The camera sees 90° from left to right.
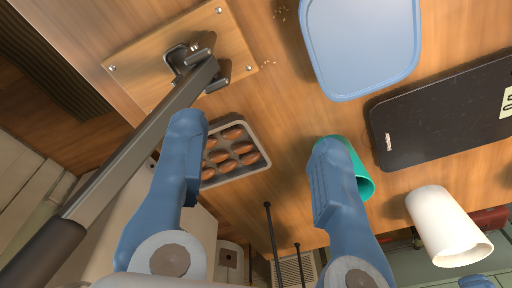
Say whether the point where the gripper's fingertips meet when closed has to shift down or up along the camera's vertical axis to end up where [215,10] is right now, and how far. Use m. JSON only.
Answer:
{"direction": "up", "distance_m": 0.149}

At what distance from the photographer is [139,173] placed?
143.4 cm

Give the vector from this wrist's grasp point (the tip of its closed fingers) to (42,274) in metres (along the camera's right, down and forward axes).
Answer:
(-0.134, 0.081, 0.034)

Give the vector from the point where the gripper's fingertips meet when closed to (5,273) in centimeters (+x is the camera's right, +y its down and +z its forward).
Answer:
(-14.9, 7.6, 2.7)

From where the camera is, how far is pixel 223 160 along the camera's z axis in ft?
1.443

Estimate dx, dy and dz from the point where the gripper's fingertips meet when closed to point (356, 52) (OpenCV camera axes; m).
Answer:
(0.109, -0.101, 0.158)

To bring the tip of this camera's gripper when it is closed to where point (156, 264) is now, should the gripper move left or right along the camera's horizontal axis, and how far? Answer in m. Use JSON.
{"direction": "left", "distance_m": 0.025}

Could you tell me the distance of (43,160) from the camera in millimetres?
1593

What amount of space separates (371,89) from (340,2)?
0.111 metres

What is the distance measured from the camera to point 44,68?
1.223 metres

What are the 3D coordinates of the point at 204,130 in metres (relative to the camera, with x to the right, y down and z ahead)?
(-0.022, -0.006, 0.109)

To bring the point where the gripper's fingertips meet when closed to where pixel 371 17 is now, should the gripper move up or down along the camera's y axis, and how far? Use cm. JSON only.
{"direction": "up", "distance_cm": 12.8}

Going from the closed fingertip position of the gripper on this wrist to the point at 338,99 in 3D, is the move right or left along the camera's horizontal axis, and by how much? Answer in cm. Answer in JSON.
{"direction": "right", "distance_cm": 10.1}

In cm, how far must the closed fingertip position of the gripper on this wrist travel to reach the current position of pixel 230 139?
28.7

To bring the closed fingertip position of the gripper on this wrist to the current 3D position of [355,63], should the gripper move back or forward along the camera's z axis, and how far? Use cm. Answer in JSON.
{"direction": "forward", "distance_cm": 16.7}

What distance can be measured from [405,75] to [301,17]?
0.476 feet

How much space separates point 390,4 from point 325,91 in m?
0.106

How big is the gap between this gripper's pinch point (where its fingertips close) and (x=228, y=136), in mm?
283

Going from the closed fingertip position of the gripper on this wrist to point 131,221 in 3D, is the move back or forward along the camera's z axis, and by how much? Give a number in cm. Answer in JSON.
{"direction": "back", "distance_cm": 5.5}

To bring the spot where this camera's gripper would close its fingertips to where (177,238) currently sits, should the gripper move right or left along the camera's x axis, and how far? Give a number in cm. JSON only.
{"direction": "left", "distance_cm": 2.2}
